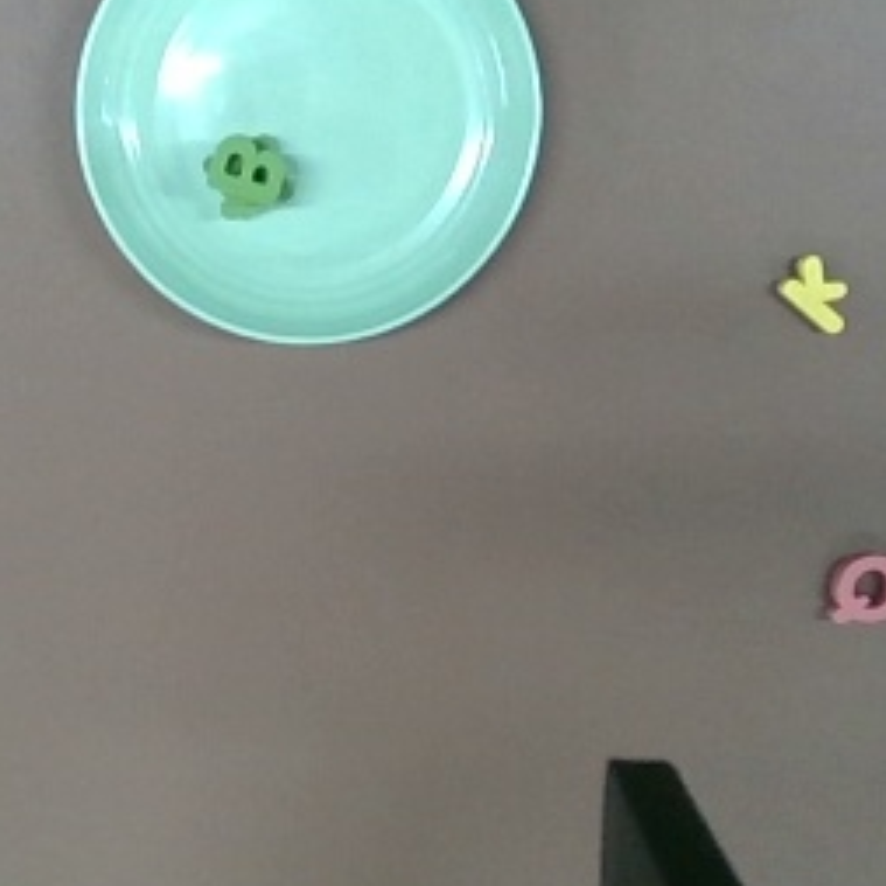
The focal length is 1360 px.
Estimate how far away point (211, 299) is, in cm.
60.1
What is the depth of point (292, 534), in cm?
63.5
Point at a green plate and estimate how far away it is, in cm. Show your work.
Location: (313, 19)
Endpoints: (78, 110), (541, 110)
Size in the image = 541 - 78 = 463 px
Real size ≈ 19.9 cm
Depth = focal length · real size / size in the image = 1360 · 19.9 / 463 = 58.5 cm
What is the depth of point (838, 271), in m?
0.61
